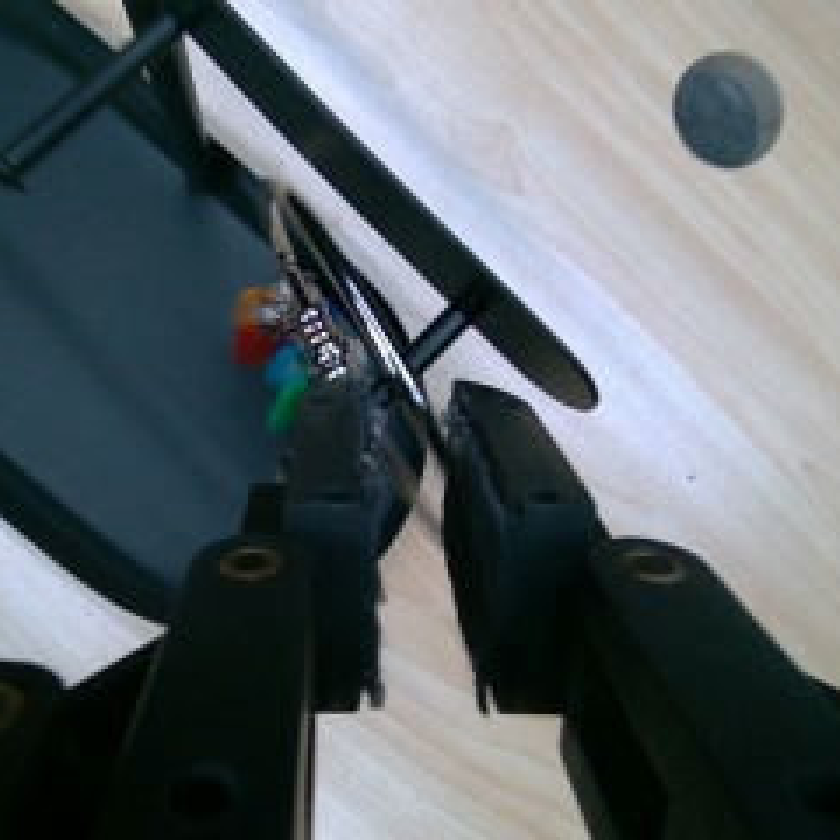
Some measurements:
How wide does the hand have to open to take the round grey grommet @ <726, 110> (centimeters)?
Roughly 4.9 cm.
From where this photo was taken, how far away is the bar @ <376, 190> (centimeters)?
Roughly 12.4 cm.
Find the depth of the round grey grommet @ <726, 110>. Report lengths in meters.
Roughly 0.327 m.
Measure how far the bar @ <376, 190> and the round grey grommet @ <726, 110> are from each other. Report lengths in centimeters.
Roughly 27.5 cm.
